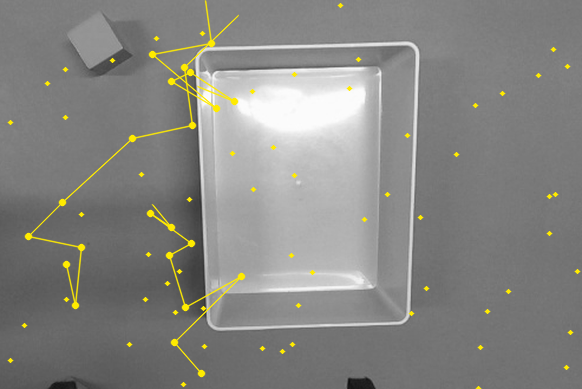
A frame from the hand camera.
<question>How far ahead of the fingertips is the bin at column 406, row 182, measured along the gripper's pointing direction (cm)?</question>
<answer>37.0</answer>
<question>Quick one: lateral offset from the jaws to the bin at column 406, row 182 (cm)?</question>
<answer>20.3 to the right</answer>
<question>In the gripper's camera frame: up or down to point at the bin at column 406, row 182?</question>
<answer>up</answer>
